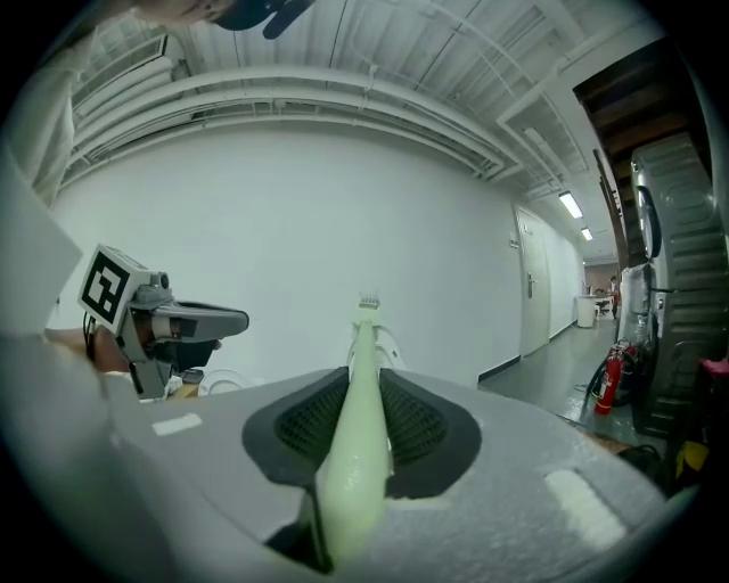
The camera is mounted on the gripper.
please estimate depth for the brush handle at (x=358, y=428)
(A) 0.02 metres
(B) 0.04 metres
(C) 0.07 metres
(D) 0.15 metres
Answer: (C) 0.07 metres
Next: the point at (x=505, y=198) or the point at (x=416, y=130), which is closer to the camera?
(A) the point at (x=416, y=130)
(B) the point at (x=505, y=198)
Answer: (A) the point at (x=416, y=130)
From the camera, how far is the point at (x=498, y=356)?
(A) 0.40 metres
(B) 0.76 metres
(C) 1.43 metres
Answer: (C) 1.43 metres
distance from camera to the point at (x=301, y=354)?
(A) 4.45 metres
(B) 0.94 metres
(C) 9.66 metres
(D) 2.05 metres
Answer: (B) 0.94 metres
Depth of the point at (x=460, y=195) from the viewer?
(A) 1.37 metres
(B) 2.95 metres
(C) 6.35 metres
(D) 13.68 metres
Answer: (A) 1.37 metres
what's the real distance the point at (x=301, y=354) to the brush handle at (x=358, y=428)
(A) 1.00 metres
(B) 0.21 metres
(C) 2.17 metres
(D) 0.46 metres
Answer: (A) 1.00 metres
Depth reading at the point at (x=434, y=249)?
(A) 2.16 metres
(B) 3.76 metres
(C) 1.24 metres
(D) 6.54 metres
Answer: (C) 1.24 metres
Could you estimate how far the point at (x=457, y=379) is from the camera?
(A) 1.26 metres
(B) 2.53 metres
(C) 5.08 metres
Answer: (A) 1.26 metres
